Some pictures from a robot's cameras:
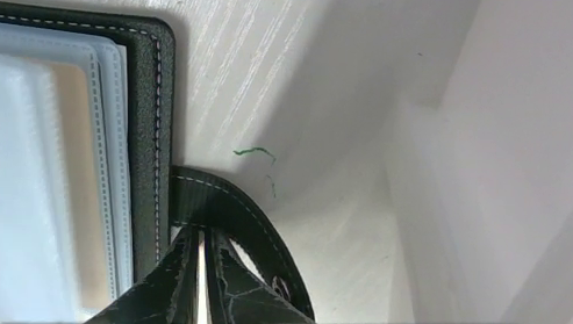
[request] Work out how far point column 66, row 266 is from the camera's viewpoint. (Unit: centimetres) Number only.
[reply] 13.3
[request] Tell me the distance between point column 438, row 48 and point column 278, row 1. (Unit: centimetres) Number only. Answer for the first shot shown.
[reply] 3.6
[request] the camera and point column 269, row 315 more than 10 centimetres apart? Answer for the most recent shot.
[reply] No
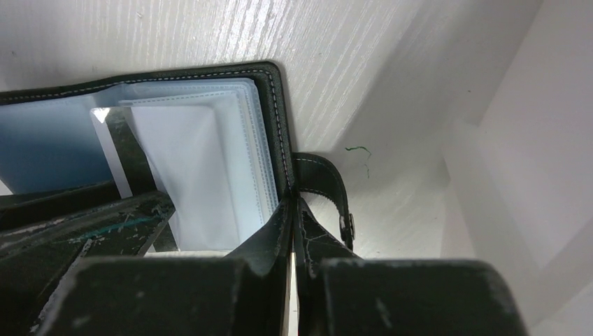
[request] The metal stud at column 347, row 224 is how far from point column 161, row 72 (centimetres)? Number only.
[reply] 11.0
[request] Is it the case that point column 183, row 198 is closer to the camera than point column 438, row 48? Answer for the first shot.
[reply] No
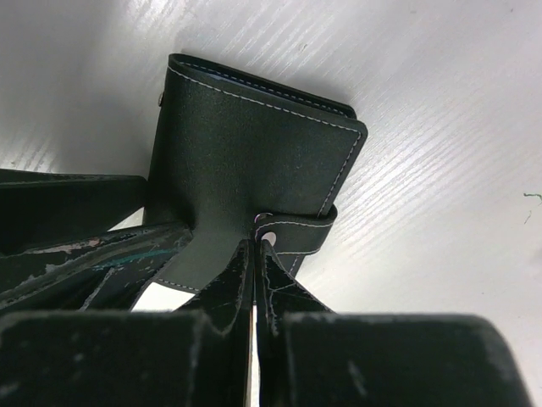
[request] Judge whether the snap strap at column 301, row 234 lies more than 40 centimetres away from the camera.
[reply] No
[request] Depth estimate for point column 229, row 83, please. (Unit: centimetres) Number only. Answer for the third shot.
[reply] 12.6
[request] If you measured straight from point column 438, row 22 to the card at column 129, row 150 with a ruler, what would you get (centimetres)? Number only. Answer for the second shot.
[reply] 13.2
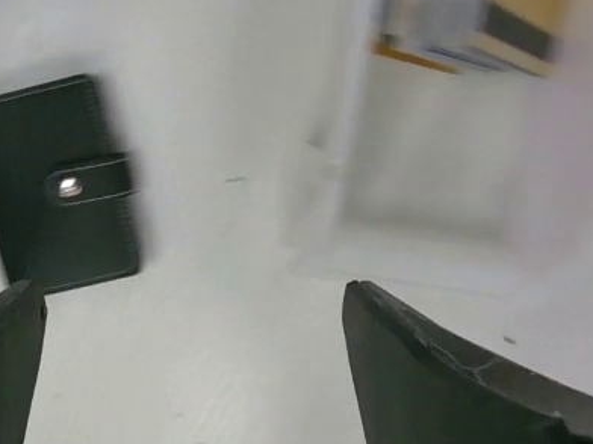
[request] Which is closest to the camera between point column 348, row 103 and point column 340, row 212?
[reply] point column 348, row 103
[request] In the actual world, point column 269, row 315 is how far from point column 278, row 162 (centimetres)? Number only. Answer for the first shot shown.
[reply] 5.8
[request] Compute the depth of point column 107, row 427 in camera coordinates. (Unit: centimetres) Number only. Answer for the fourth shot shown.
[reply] 36.0
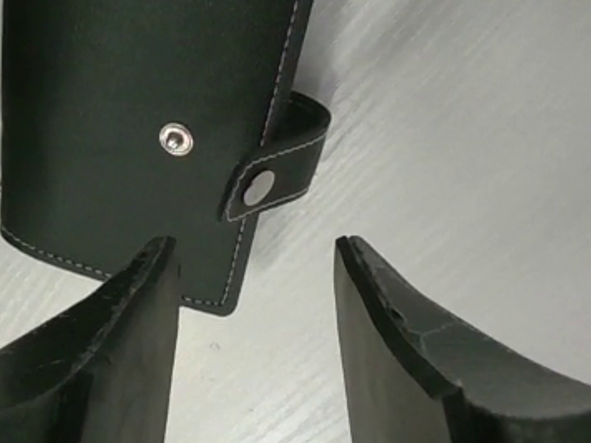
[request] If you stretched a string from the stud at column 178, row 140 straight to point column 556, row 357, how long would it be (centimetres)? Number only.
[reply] 13.6
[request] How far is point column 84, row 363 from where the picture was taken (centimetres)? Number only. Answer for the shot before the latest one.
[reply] 35.1
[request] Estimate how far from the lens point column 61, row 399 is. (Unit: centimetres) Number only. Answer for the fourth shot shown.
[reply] 35.4
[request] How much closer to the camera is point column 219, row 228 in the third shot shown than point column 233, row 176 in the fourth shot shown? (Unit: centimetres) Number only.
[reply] 17.9
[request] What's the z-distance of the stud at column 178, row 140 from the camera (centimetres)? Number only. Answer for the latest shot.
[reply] 17.9
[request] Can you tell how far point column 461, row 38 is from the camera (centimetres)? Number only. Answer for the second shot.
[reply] 9.7
